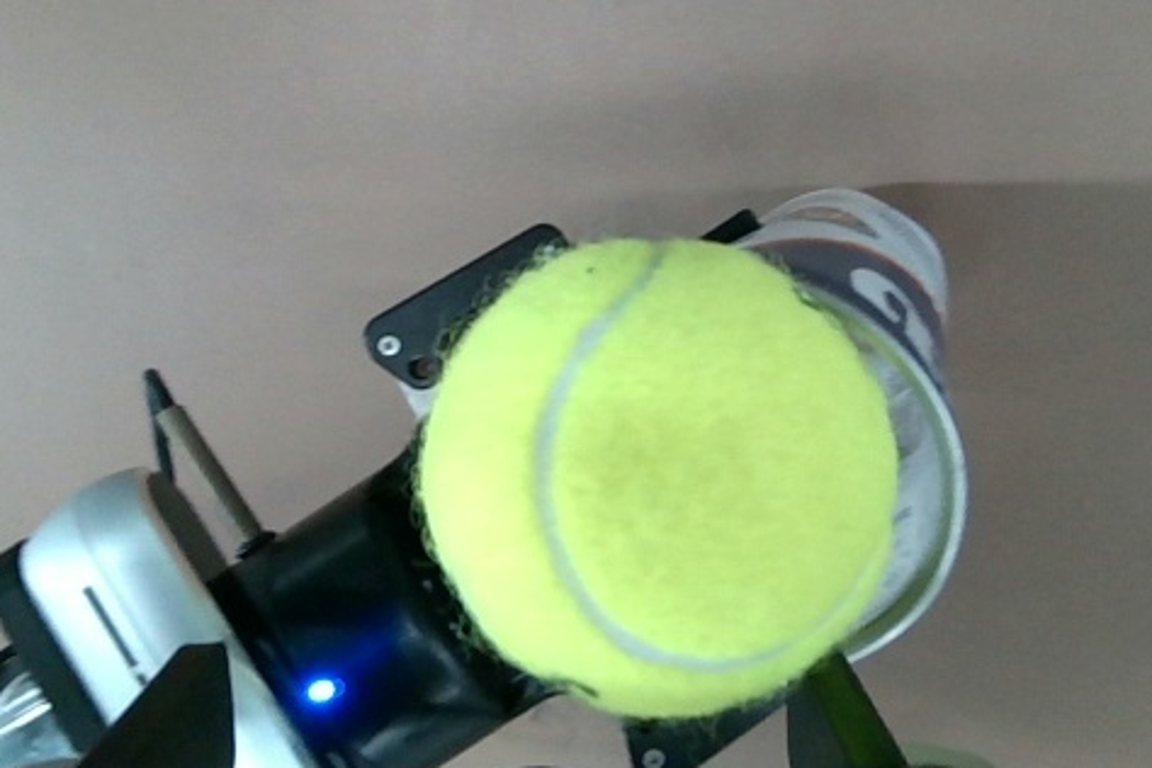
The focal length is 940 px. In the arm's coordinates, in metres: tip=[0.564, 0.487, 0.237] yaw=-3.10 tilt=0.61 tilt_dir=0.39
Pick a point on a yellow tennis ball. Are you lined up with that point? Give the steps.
Yellow tennis ball: at (654, 489)
Spot straight below the gripper: (879, 312)
Error right in the image ≈ 0.039 m, ignoring height (the point only appears left of the landing spot because of the viewpoint)
Error up in the image ≈ 0.054 m, ignoring height (the point only appears below the landing spot because of the viewpoint)
Image right, in the arm's axes = (cos(yaw), sin(yaw)) = (cos(-3.10), sin(-3.10)) = (-0.999, -0.042)
Image up, in the arm's axes = (-sin(yaw), cos(yaw)) = (0.042, -0.999)
Move = error right · image right + error up · image up = 0.039 · (-0.999, -0.042) + 0.054 · (0.042, -0.999) = (-0.037, -0.056) m
Goal = tip + move = (0.564, 0.487) + (-0.037, -0.056) = (0.527, 0.431) m
Length of the move = √((-0.037)² + (-0.056)²) = 0.067 m
Lined up (within 0.02 m)? 0.067 ≥ 0.02, so no
